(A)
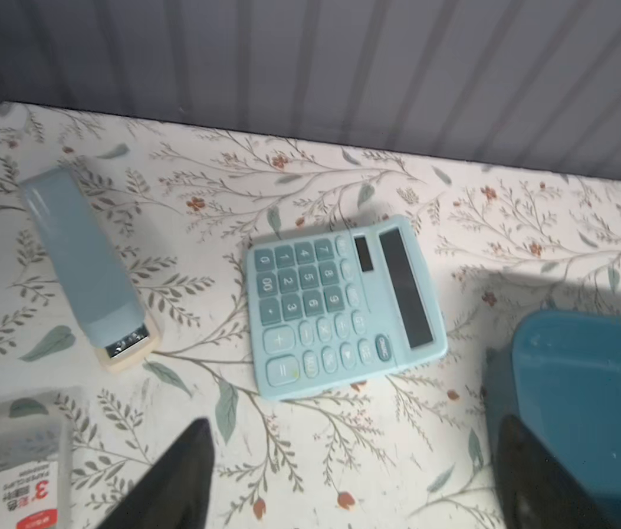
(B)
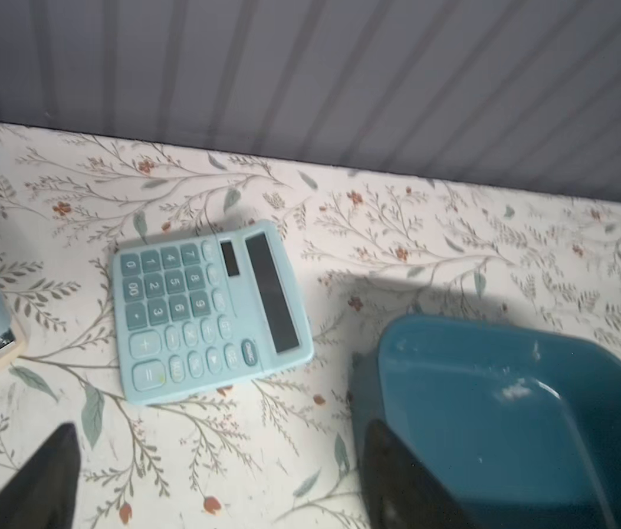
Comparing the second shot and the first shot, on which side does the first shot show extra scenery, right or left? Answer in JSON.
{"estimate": "left"}
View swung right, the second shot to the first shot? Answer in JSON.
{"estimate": "no"}
